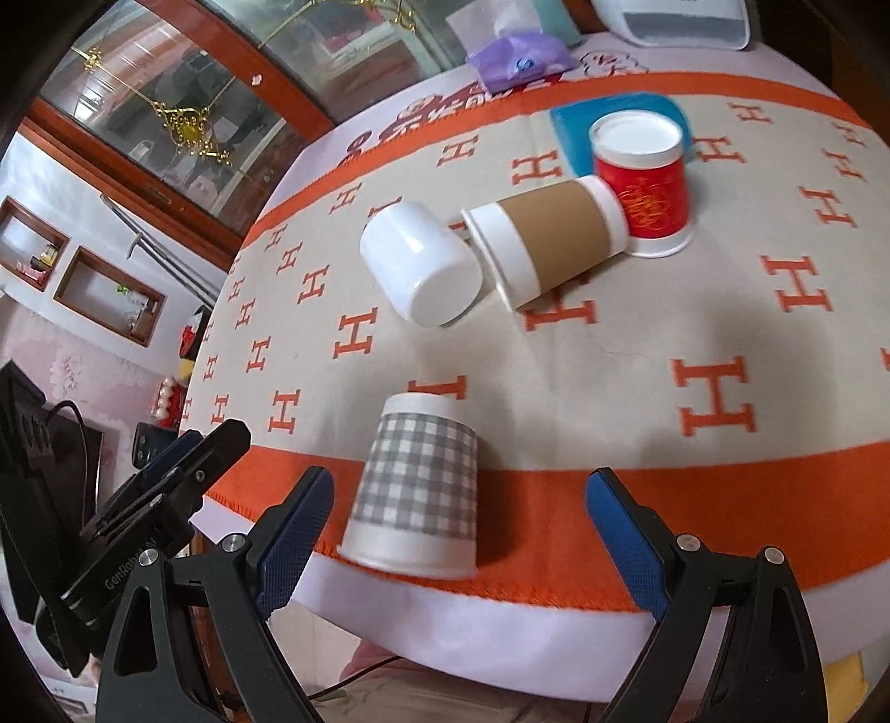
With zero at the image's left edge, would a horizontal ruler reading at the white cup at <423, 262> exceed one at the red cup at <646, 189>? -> no
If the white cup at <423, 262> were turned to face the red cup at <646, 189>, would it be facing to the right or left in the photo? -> right
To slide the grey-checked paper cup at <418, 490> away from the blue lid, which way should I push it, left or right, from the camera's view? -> left
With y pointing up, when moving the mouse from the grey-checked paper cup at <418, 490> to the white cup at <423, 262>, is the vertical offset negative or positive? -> positive
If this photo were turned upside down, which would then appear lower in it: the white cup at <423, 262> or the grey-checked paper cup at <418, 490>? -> the white cup
